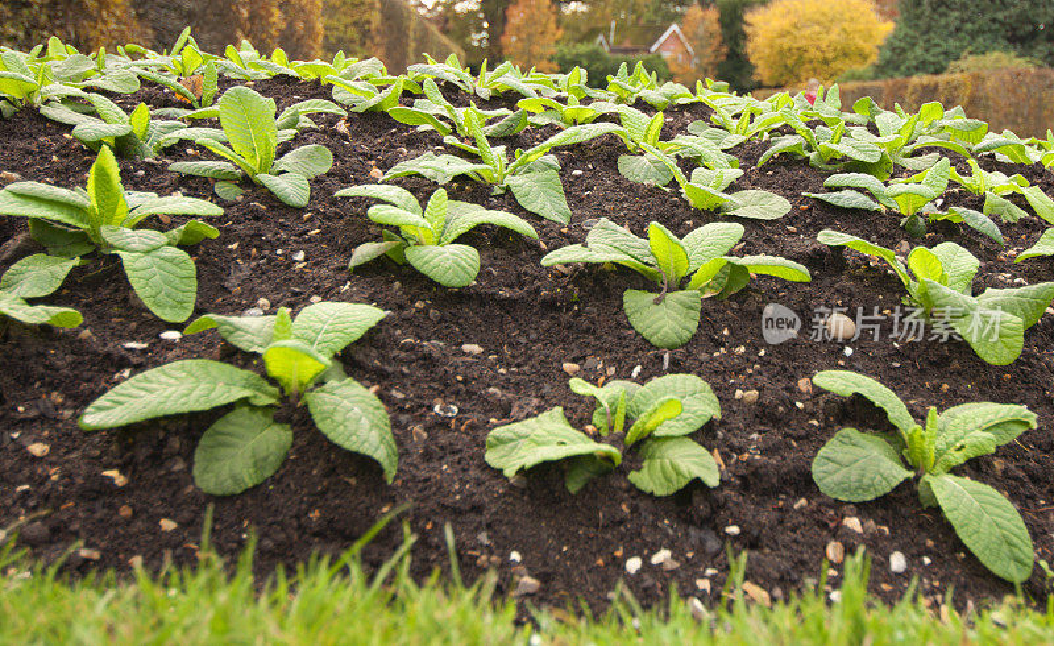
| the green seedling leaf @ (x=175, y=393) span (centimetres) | 15.4 |
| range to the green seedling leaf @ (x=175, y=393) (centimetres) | 61.4 |
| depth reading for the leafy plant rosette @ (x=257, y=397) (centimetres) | 64.6 |
